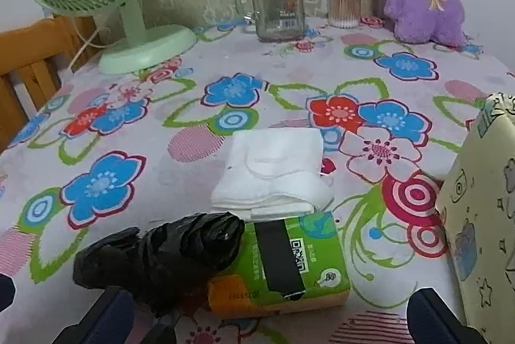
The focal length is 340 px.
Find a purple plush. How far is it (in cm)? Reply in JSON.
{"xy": [425, 10], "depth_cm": 40.1}
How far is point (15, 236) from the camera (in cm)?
23.6
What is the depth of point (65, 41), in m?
0.537
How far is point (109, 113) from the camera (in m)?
0.366
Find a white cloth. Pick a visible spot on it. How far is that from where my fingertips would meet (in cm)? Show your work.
Where the fingertips would meet: at (272, 288), depth ≈ 12.9 cm
White cloth: at (271, 177), depth ≈ 21.6 cm
Forward = object depth − fingertip depth = 21.6 − 12.9 = 8.7 cm
Right of the fingertips ≈ 0.0 cm
Down from the fingertips ≈ -4.8 cm
Total distance = √(forward² + right² + down²) = √(8.7² + 0.0² + (-4.8)²) = 9.9 cm
